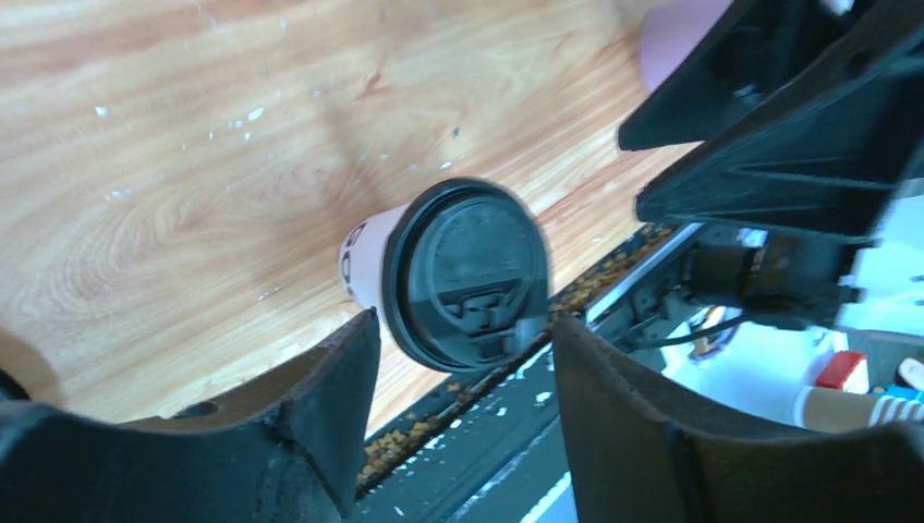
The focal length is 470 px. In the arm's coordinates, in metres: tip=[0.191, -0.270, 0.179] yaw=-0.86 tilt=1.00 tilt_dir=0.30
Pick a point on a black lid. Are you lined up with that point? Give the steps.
Black lid: pixel (466, 262)
Spot straight below the gripper: (396, 305)
Offset right in the image ≈ 0.031 m
Offset up in the image ≈ 0.019 m
Image right, in the arm's axes = (cos(yaw), sin(yaw)) = (cos(-0.86), sin(-0.86)) = (0.652, -0.758)
Image up, in the arm's axes = (-sin(yaw), cos(yaw)) = (0.758, 0.652)
Move = offset right × image right + offset up × image up = 0.031 × (0.652, -0.758) + 0.019 × (0.758, 0.652) = (0.035, -0.011) m
Target = tip + move = (0.191, -0.270) + (0.035, -0.011) = (0.226, -0.281) m
Length of the move = √(0.035² + (-0.011)²) = 0.037 m
Lined up (within 0.02 m)? 0.037 ≥ 0.02, so no
